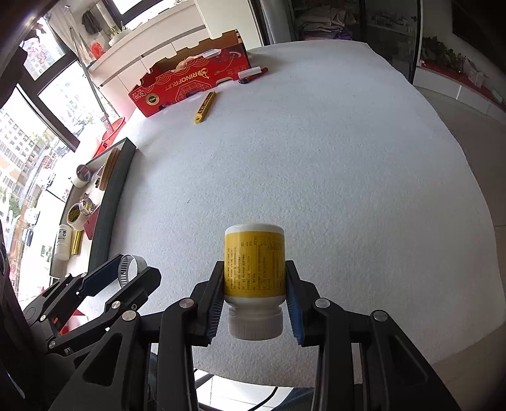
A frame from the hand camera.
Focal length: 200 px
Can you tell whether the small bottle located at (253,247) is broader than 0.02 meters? Yes
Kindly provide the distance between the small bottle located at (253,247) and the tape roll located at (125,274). Looks like 0.128 meters.
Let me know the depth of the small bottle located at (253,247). The small bottle located at (253,247) sits about 0.096 meters away.
